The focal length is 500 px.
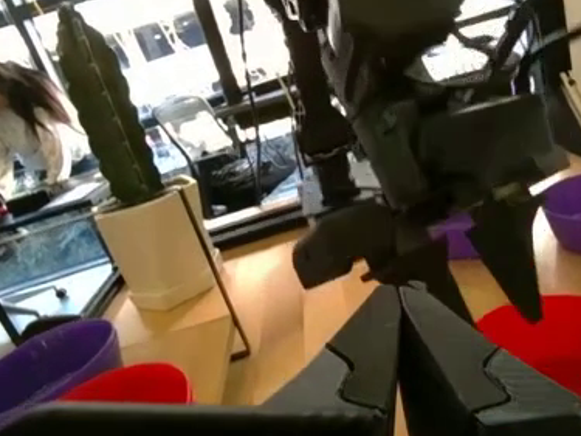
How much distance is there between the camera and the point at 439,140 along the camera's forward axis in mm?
248

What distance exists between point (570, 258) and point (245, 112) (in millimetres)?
918

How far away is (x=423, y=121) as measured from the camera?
0.832 ft

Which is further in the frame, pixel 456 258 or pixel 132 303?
pixel 132 303

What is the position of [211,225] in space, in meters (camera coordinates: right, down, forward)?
(-0.129, 0.013, 0.867)

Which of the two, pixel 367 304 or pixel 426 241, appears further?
pixel 426 241

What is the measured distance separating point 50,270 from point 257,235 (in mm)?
2853

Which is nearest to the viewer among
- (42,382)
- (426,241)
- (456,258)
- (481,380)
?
(481,380)

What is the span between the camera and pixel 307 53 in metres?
0.659

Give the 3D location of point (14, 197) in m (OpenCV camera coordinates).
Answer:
(-1.044, -0.077, 2.048)

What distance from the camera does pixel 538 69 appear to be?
71.7cm

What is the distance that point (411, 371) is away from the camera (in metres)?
0.083

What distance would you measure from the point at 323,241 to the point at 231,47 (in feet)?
3.750

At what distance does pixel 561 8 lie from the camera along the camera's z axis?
2.147ft

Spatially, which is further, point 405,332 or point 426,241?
point 426,241

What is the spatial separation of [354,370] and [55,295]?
326.7cm

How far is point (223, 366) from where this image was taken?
17.23 inches

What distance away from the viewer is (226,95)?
130.5cm

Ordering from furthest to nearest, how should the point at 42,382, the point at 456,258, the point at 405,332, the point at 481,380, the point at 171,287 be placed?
the point at 171,287
the point at 456,258
the point at 42,382
the point at 405,332
the point at 481,380

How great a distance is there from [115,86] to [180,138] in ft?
7.839

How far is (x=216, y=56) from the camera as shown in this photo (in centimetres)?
131.4

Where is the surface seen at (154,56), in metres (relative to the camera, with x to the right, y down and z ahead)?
(-0.793, -0.953, 3.071)

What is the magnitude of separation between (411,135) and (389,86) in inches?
1.25
